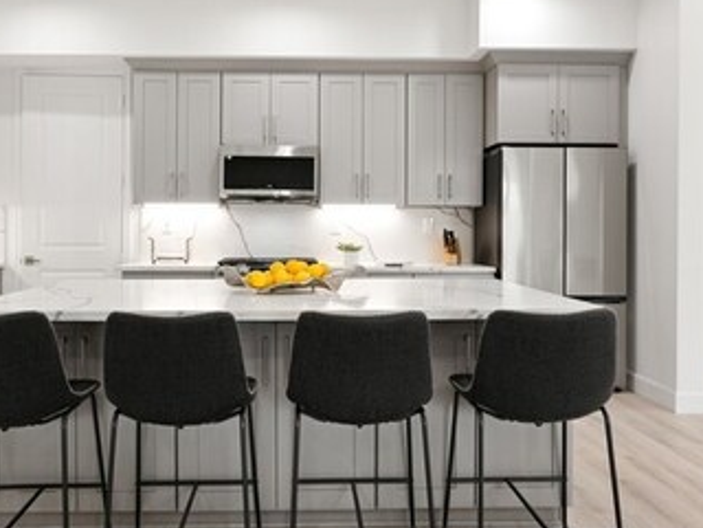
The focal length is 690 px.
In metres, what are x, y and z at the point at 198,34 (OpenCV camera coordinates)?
(-1.17, -1.75, 5.09)

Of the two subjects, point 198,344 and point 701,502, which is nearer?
point 198,344

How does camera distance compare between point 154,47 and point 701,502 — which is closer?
point 701,502

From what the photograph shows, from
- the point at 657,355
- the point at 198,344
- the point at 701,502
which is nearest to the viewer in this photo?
the point at 198,344

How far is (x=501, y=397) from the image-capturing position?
2287 mm

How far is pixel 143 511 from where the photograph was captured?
2.72 m

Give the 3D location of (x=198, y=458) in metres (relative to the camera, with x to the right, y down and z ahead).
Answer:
(-0.61, 0.77, 2.73)

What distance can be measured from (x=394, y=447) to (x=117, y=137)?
13.3 ft

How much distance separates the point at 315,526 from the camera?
2805 mm

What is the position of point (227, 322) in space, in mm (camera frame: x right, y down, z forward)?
(-396, 182, 2157)

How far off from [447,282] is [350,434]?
1.07 meters

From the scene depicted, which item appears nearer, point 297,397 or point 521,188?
point 297,397

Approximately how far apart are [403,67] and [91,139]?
2.69m

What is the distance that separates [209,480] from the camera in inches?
106

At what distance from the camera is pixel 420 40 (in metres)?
5.24

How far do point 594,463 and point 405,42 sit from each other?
3222 mm

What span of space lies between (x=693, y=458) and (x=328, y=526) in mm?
2198

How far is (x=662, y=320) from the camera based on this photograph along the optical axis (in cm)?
493

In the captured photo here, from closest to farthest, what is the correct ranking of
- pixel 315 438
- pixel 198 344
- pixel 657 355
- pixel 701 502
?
1. pixel 198 344
2. pixel 315 438
3. pixel 701 502
4. pixel 657 355

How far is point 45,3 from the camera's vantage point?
5.01 meters

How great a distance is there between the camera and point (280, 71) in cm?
538

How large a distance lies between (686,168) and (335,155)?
2475mm

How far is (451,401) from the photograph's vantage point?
2.82m
